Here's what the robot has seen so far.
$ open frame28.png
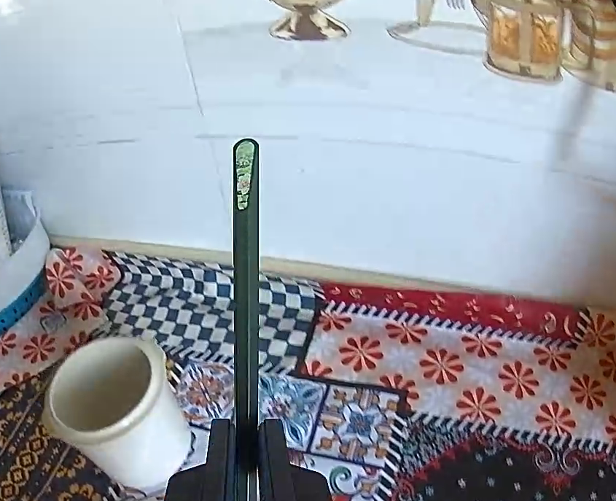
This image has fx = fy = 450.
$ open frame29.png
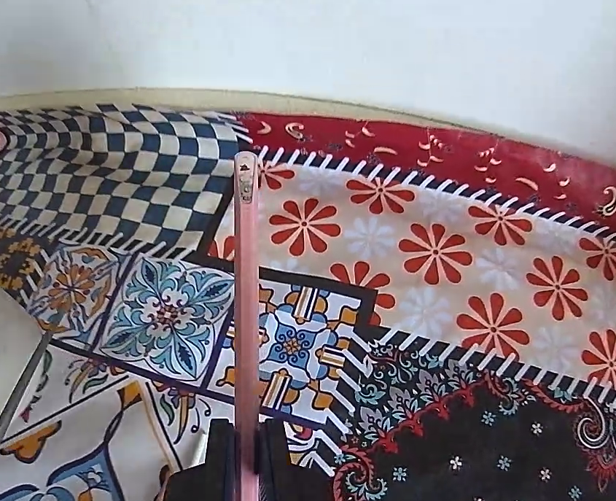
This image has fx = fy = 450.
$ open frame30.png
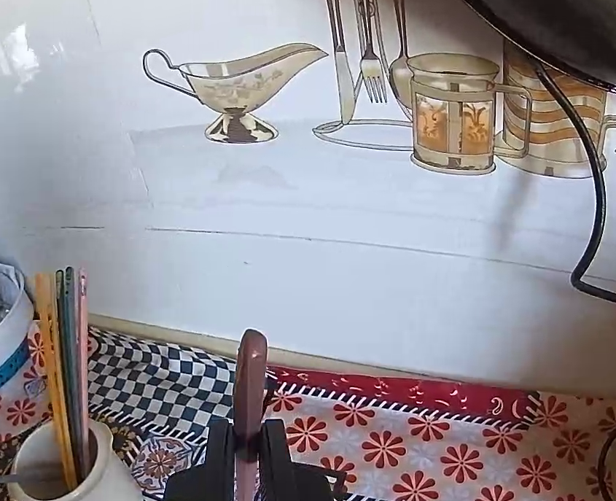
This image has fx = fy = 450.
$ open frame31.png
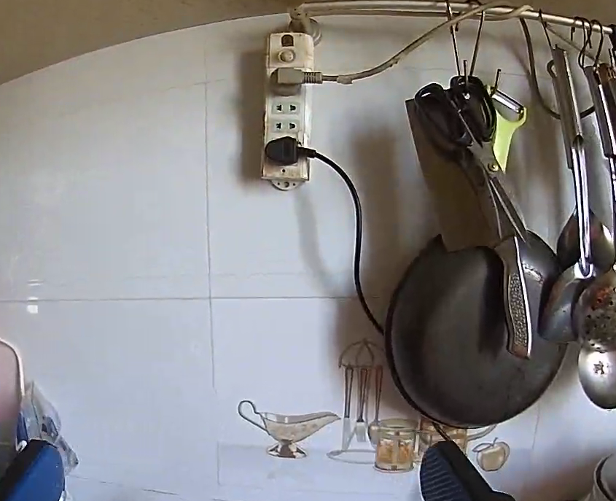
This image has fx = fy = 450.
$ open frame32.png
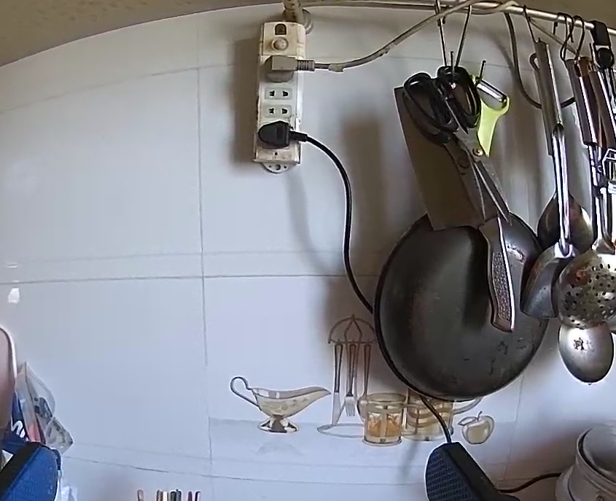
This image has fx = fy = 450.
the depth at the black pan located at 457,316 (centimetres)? 48.2cm.
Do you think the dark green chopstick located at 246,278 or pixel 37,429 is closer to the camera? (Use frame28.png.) The dark green chopstick located at 246,278.
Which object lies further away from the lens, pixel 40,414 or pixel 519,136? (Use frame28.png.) Pixel 40,414.
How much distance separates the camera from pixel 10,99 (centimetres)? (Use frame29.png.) 30.2cm.
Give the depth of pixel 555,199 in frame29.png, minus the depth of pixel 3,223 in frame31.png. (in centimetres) -38.6cm.
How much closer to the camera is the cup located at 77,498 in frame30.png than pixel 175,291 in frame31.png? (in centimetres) 32.3cm.
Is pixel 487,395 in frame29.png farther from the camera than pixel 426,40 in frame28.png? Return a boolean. False
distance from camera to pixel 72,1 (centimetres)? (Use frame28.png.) 30.2cm.
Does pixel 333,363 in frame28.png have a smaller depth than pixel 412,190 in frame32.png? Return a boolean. True
